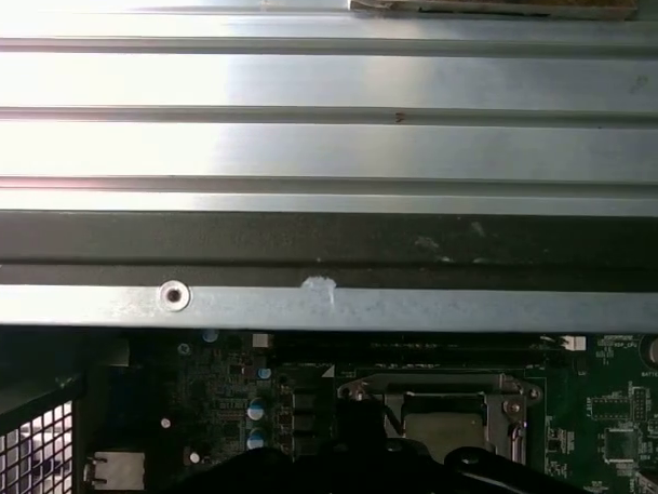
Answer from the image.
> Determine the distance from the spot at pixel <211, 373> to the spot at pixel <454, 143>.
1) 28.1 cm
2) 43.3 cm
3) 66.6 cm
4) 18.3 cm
4
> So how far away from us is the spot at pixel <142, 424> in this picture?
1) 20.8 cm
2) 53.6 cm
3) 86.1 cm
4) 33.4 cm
1
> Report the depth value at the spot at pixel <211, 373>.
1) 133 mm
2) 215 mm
2
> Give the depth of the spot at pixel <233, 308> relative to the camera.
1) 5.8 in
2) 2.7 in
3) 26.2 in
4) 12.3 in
2
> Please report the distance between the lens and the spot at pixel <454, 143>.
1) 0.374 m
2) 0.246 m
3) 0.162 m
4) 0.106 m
2
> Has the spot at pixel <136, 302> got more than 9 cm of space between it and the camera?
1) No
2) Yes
1
